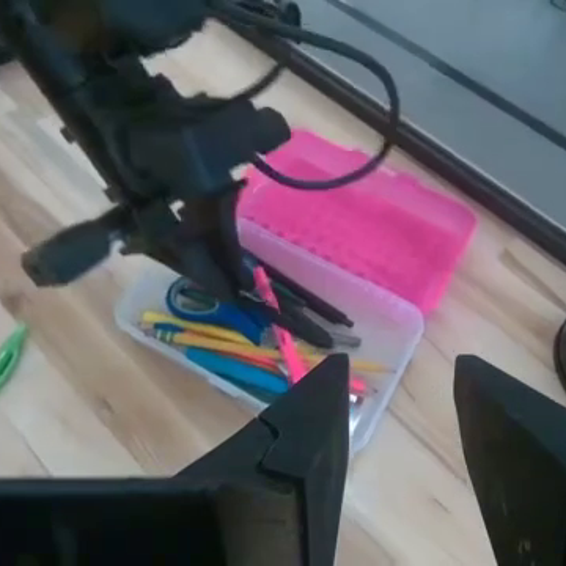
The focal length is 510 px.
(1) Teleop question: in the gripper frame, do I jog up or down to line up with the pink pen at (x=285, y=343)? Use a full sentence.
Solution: For pointing at the pink pen at (x=285, y=343), the required vertical shift in the end effector's frame is down.
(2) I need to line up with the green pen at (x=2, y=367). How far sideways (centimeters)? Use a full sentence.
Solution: The lateral offset of the green pen at (x=2, y=367) from the gripper fingertips is 27.9 centimeters to the left.
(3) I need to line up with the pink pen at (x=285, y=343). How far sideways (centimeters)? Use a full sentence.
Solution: The lateral offset of the pink pen at (x=285, y=343) from the gripper fingertips is 6.6 centimeters to the left.
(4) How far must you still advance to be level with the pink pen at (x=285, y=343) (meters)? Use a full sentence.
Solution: The approach depth from the fingertips to the pink pen at (x=285, y=343) is about 0.262 meters.
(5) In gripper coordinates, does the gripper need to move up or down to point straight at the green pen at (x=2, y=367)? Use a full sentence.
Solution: For pointing at the green pen at (x=2, y=367), the required vertical shift in the tool frame is down.
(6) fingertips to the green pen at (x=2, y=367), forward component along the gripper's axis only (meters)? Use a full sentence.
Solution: Along the gripper's pointing direction, the green pen at (x=2, y=367) lies ahead of the fingertips by 0.242 meters.
